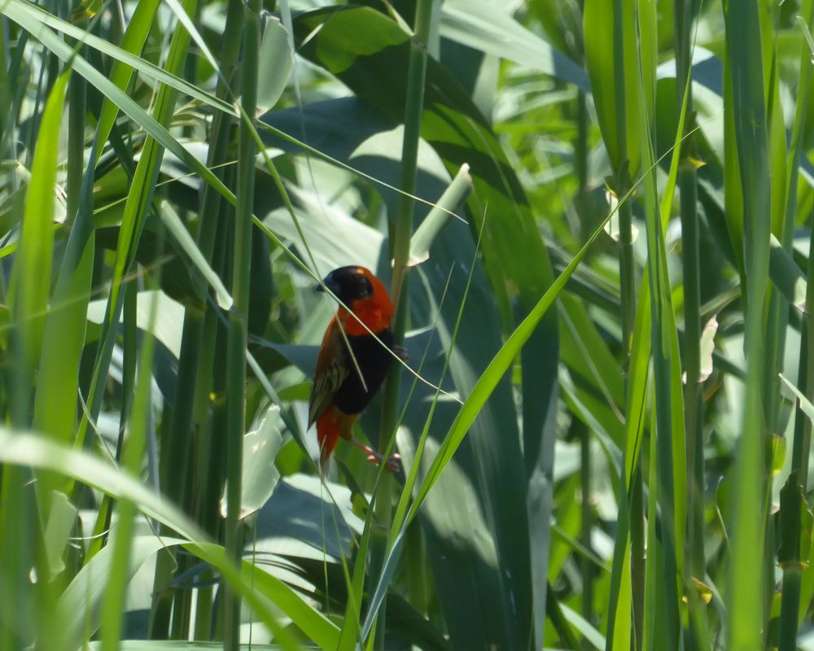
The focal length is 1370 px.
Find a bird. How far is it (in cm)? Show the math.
Position in the image: (351, 359)
Endpoints: (323, 466), (364, 268)
Span in pixels = √((364 - 323)² + (466 - 268)²) = 202 px
Real span ≈ 10.8 cm
Depth = focal length × real span / span in pixels = 1370 × 10.8 / 202 = 73.2 cm
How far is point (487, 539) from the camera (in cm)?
57.3
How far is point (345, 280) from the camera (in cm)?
74.5
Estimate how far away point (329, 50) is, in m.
0.60
